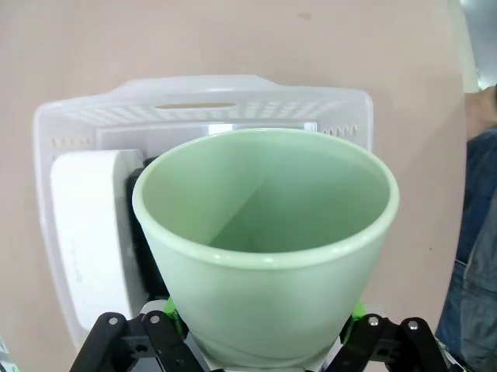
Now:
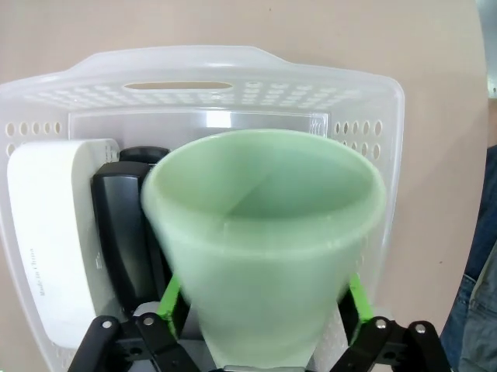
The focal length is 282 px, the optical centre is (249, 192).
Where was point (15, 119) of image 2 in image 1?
[56, 133]
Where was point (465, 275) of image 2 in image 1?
[457, 261]
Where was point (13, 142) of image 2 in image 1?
[55, 152]
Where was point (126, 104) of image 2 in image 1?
[149, 120]
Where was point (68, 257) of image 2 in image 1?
[106, 246]
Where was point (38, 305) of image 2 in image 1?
[74, 292]
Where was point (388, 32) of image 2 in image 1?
[367, 48]
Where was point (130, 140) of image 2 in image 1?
[152, 151]
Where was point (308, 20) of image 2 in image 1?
[298, 44]
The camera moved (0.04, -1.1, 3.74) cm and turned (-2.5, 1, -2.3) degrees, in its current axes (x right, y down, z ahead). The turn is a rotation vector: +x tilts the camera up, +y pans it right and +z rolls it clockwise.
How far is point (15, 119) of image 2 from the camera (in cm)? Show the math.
In image 1: (56, 133)
Lens distortion: too large to triangulate
Depth by eye ≈ 11.7 cm
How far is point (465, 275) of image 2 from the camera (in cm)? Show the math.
In image 1: (457, 261)
Lens distortion: too large to triangulate
Depth by eye ≈ 25.0 cm
